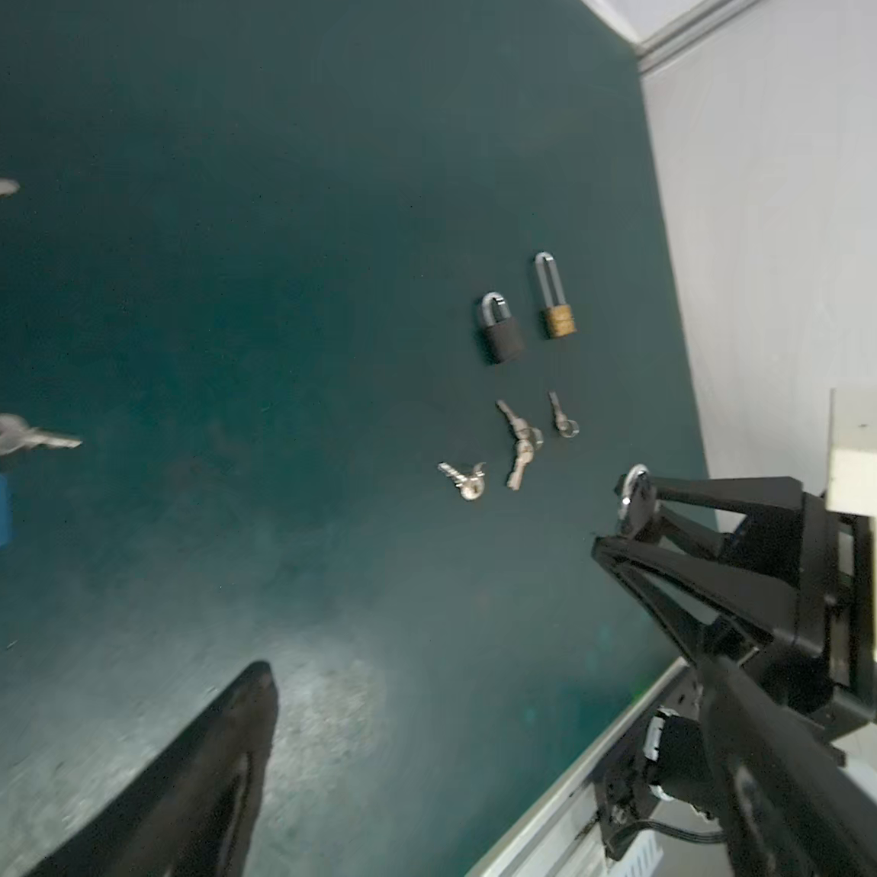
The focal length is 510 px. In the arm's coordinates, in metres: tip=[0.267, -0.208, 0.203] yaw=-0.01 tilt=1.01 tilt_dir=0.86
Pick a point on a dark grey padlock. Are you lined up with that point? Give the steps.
Dark grey padlock: at (502, 332)
Going straight down, the gripper lands at: (157, 605)
Offset right in the picture ≈ 0.211 m
Offset up in the picture ≈ 0.172 m
Picture right, in the arm's axes = (cos(yaw), sin(yaw)) = (cos(-0.01), sin(-0.01)) = (1.000, -0.010)
Picture up, in the arm's axes = (-sin(yaw), cos(yaw)) = (0.010, 1.000)
Move = offset right × picture right + offset up × picture up = 0.211 × (1.000, -0.010) + 0.172 × (0.010, 1.000) = (0.213, 0.170) m
Goal = tip + move = (0.267, -0.208) + (0.213, 0.170) = (0.480, -0.038) m
Length of the move = √(0.213² + 0.170²) = 0.273 m
Lined up (within 0.02 m)? 0.273 ≥ 0.02, so no
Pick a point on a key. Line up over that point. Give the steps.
Key: at (4, 430)
Going straight down, the gripper lands at: (157, 605)
Offset right in the picture ≈ -0.060 m
Offset up in the picture ≈ 0.064 m
Picture right, in the arm's axes = (cos(yaw), sin(yaw)) = (cos(-0.01), sin(-0.01)) = (1.000, -0.010)
Picture up, in the arm's axes = (-sin(yaw), cos(yaw)) = (0.010, 1.000)
Move = offset right × picture right + offset up × picture up = -0.060 × (1.000, -0.010) + 0.064 × (0.010, 1.000) = (-0.059, 0.065) m
Goal = tip + move = (0.267, -0.208) + (-0.059, 0.065) = (0.208, -0.143) m
Length of the move = √((-0.059)² + 0.065²) = 0.088 m
Already lined up (within 0.02 m)? 0.088 ≥ 0.02, so no
